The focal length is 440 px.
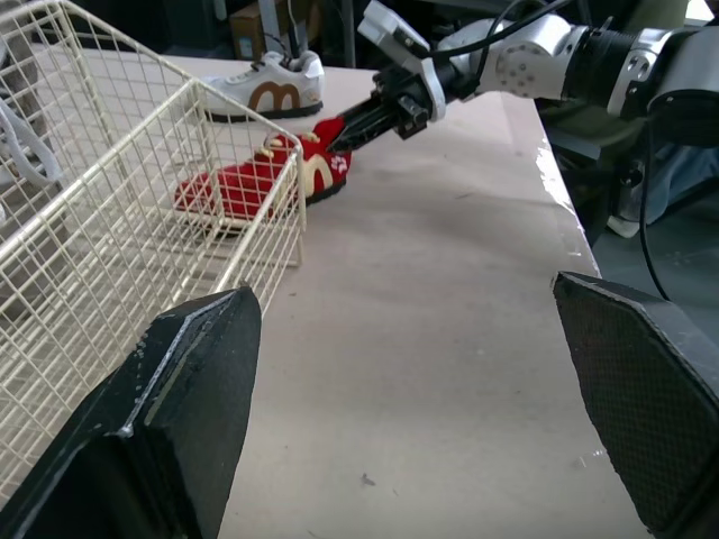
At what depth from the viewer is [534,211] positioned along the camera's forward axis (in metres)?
0.417

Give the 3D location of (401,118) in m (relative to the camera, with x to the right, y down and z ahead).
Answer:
(0.033, -0.129, 0.383)

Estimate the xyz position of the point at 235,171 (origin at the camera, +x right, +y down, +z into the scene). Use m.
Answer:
(-0.104, -0.079, 0.360)

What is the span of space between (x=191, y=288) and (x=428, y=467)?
21.0 centimetres

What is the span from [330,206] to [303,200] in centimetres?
9.2

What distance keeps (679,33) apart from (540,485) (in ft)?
1.066

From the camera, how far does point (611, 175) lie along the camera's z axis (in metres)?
0.904

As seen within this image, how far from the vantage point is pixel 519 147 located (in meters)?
0.500

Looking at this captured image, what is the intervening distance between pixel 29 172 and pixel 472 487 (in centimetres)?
27.8

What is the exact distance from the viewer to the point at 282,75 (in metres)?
0.488

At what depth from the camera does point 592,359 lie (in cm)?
8.5

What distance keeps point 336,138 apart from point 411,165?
0.110 meters

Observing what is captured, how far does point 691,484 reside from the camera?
0.198 feet

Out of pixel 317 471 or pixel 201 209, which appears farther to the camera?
pixel 201 209

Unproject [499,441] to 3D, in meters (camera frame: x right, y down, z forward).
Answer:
(0.079, 0.100, 0.255)

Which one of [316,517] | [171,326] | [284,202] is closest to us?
[171,326]

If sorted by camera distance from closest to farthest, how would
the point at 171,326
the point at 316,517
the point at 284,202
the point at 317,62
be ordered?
the point at 171,326, the point at 316,517, the point at 284,202, the point at 317,62

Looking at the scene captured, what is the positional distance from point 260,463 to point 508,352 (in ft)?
0.569

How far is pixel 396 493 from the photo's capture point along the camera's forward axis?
0.765 feet

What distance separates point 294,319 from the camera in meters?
0.317

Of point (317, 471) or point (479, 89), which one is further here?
point (479, 89)

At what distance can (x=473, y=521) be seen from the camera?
0.224 meters

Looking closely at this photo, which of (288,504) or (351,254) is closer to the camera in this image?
(288,504)
